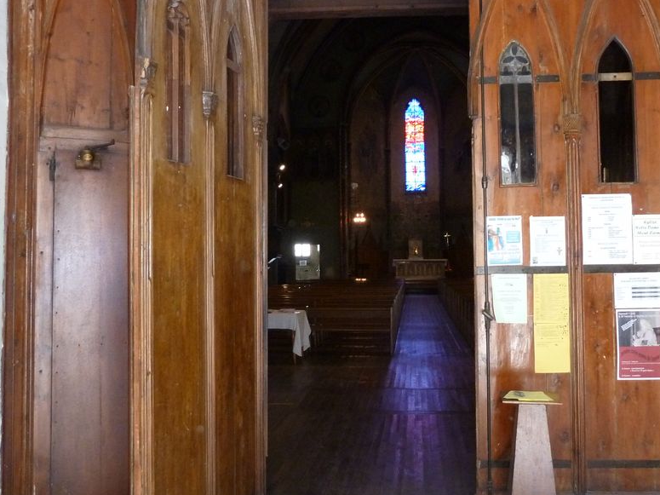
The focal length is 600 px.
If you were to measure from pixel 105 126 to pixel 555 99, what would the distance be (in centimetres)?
283

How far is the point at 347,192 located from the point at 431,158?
5.74m

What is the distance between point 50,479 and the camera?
3555mm

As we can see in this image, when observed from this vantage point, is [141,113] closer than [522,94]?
Yes

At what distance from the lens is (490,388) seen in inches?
150

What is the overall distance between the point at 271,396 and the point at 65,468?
141 inches

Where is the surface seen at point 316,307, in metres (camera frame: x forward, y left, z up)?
(10.06, 0.22, -1.01)

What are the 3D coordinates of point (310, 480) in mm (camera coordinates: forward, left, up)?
(4343, 137, -1671)

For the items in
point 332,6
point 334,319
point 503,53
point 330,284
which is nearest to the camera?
point 503,53

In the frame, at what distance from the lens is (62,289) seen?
3.63 metres

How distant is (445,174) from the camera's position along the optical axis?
26.5 m

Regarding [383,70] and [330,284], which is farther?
[383,70]

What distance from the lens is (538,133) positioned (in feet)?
12.6

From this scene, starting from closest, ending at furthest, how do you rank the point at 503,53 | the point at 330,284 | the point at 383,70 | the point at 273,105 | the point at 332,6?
the point at 503,53
the point at 332,6
the point at 330,284
the point at 273,105
the point at 383,70

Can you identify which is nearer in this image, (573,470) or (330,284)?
(573,470)

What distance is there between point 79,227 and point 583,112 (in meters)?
3.23

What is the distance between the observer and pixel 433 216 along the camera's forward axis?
87.2 feet

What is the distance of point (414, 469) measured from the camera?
4.48 metres

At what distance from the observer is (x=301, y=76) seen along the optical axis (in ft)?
73.1

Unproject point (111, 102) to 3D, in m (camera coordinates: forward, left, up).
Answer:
(3.72, 1.32, 0.88)

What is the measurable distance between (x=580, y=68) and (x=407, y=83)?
23.6 m

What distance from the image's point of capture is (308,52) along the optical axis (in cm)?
2102

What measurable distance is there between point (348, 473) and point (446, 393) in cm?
277
